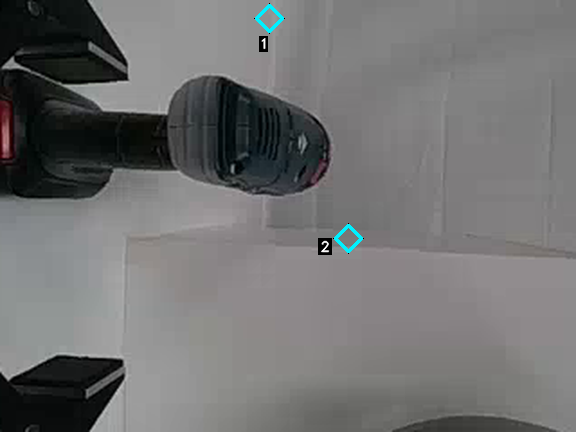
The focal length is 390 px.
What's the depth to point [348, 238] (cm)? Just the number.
40.7
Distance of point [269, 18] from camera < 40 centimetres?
No
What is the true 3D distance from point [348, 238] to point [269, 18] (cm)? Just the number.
66.5
